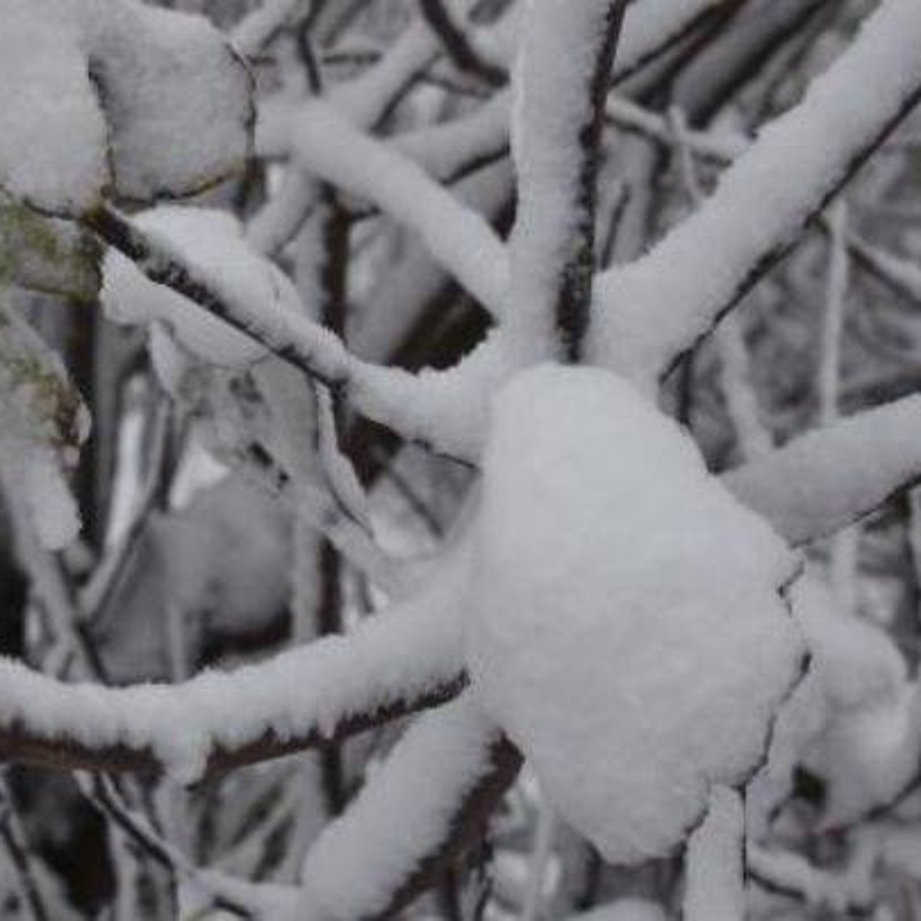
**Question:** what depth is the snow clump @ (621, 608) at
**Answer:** approximately 68.0 cm

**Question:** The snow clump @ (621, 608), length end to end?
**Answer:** approximately 14.0 cm

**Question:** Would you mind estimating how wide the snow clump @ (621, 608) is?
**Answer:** approximately 9.8 cm

